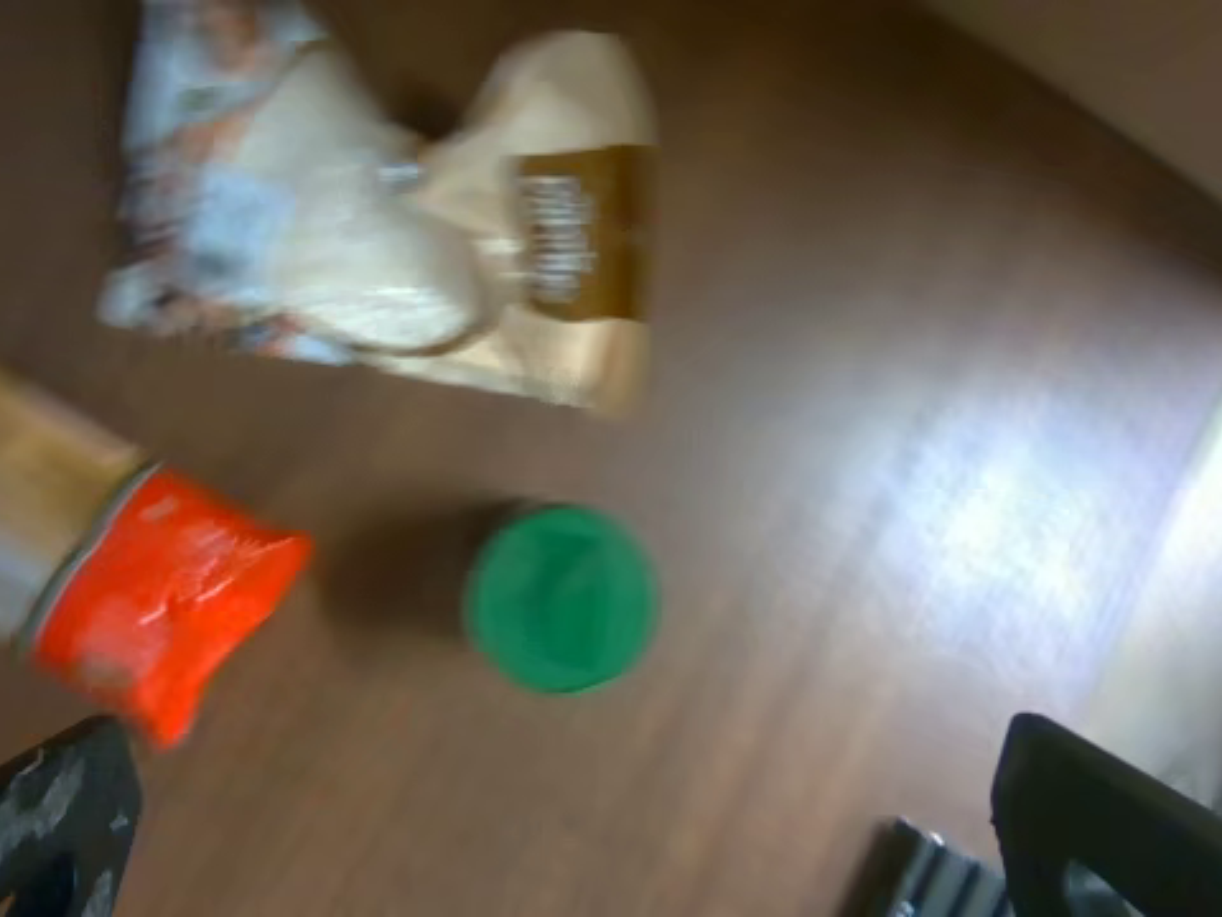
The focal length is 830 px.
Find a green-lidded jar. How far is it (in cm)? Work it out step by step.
Position in the image: (561, 597)
Endpoints: (493, 536), (632, 663)
Size in pixels = sqrt((632 - 493)^2 + (663 - 536)^2) = 188 px
True size ≈ 6.6 cm
Distance = focal length * true size / size in pixels = 830 * 6.6 / 188 = 29.1 cm
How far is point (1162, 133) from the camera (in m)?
0.408
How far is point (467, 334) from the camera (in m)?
0.355
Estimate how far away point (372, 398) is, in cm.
36.2
